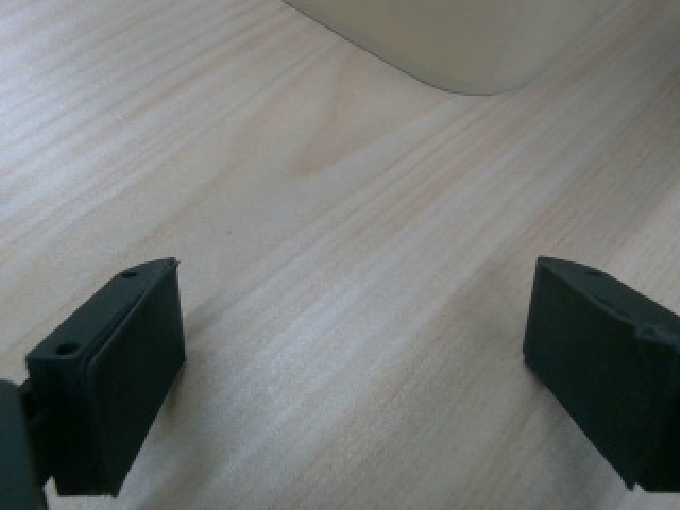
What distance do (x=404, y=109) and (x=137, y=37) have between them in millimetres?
95

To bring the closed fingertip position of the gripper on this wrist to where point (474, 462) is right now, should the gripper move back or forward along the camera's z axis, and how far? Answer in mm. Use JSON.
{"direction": "back", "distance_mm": 18}

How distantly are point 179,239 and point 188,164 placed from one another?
2.5 centimetres

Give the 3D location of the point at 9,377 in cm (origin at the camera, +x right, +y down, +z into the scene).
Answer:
(-7.3, 2.7, 9.8)

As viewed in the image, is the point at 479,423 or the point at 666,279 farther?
the point at 666,279

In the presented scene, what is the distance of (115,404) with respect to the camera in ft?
0.212

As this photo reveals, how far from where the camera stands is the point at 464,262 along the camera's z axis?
11.9 centimetres

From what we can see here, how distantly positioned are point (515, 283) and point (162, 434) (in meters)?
0.089

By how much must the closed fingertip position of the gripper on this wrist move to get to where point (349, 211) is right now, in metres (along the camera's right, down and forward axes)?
(-0.002, -0.019, 0.011)

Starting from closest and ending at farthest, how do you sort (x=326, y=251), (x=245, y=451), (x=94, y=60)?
(x=245, y=451)
(x=326, y=251)
(x=94, y=60)

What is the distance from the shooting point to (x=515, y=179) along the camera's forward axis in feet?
0.436

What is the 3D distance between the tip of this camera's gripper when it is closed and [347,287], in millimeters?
3

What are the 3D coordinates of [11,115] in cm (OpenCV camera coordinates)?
(-10.0, -4.2, 13.5)

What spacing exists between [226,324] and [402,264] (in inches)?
1.80

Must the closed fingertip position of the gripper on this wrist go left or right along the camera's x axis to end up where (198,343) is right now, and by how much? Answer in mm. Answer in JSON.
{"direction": "left", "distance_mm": 37}

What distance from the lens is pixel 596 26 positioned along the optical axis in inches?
6.67

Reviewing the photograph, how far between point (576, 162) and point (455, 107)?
39mm

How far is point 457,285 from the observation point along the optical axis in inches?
4.55

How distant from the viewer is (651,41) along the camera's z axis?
167 millimetres

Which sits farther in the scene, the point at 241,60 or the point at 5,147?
the point at 241,60

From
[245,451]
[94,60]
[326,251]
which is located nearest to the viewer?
[245,451]

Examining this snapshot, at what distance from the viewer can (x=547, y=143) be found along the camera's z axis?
0.140 metres

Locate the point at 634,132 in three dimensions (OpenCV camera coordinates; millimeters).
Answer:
(90, -38, 144)

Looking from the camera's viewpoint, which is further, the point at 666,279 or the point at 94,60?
the point at 94,60

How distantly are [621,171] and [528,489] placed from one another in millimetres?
94

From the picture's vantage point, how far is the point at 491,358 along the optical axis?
0.107 meters

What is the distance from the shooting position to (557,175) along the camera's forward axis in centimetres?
13.4
